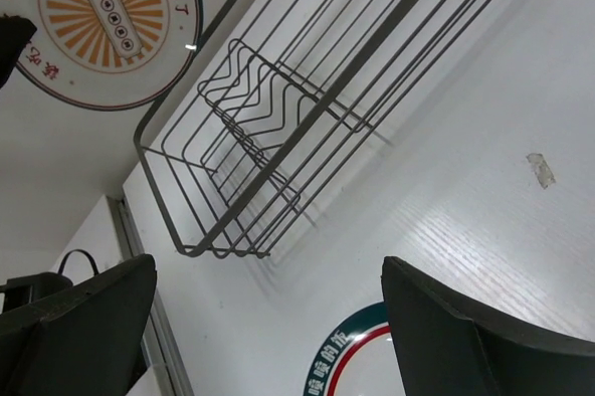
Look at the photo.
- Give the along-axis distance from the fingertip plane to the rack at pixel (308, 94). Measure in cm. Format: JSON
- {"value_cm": 32.3}
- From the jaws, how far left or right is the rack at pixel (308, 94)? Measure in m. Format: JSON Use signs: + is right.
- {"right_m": 0.034}
